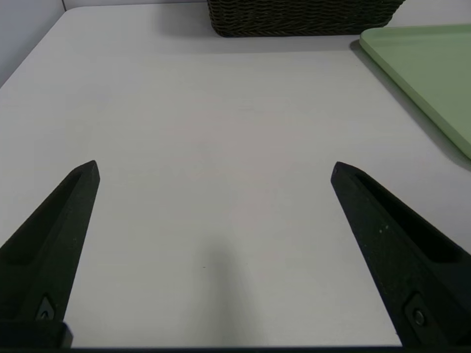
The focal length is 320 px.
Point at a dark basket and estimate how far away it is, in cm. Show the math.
Pixel: (242, 17)
Opposite edges: (210, 18), (390, 18)
Size in the image = 390 − 210 = 180 px
Physical size ≈ 23.4 cm
Distance = focal length × physical size ÷ size in the image = 320 × 23.4 ÷ 180 = 41.6 cm
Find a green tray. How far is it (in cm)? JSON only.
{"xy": [442, 60], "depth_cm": 36.0}
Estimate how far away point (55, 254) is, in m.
0.080
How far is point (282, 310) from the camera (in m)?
0.171
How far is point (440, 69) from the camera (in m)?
0.345
